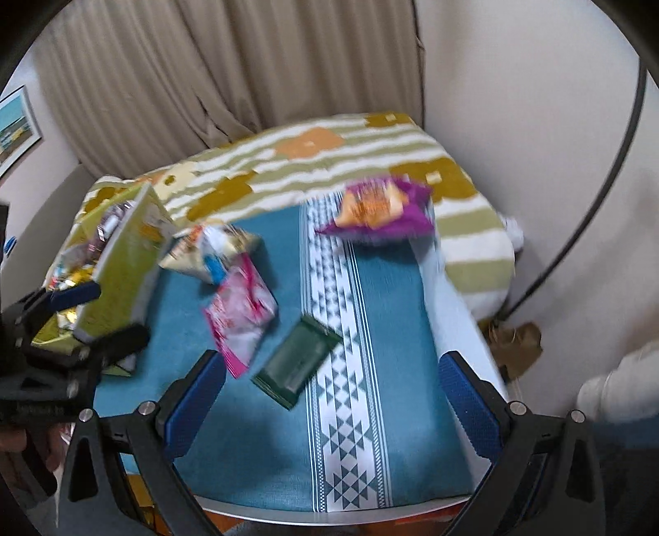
how far away is the spot at x=178, y=258 from the camera in this shot
In centimeters, please.
about 27.3 centimeters

Looking at this photo, what's the depth of the spot at x=208, y=130 in centimeters?
about 110.7 centimeters

Work out how far the spot at x=204, y=304 is from the spot at x=178, y=258. In centimeters, please.
about 7.6 centimeters

